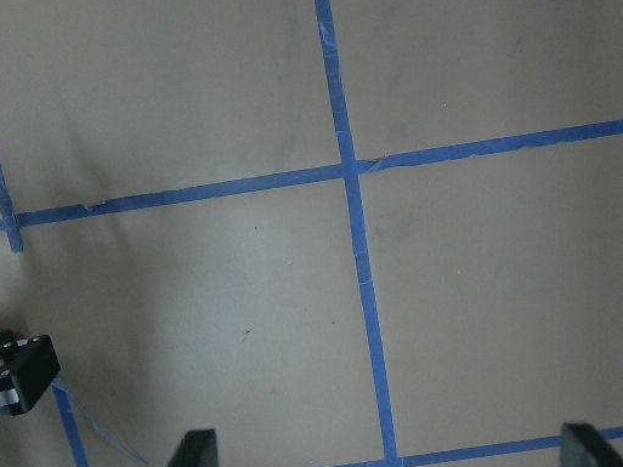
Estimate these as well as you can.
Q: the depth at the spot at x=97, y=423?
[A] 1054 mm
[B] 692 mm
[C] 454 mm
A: C
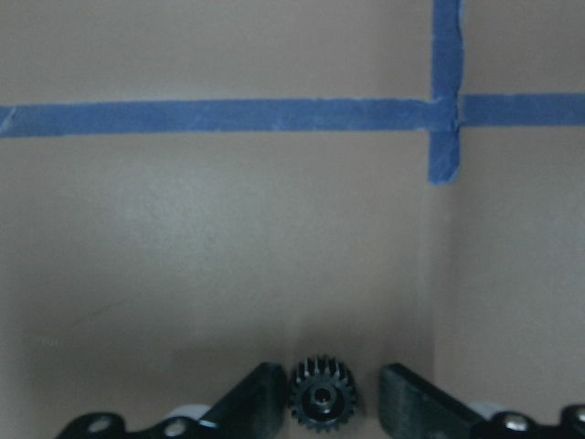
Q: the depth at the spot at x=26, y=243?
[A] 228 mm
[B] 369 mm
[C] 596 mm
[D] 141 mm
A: D
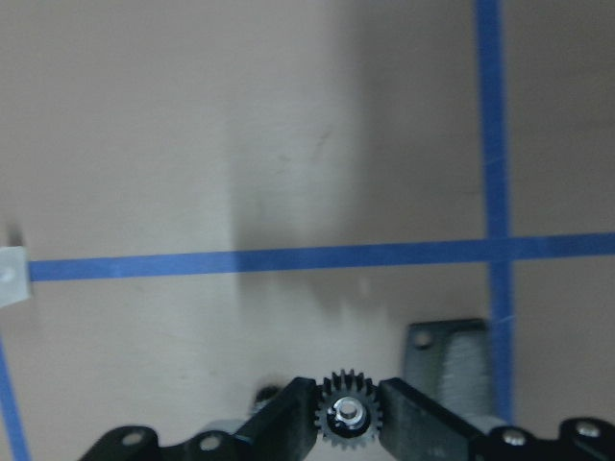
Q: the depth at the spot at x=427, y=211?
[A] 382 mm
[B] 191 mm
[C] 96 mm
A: B
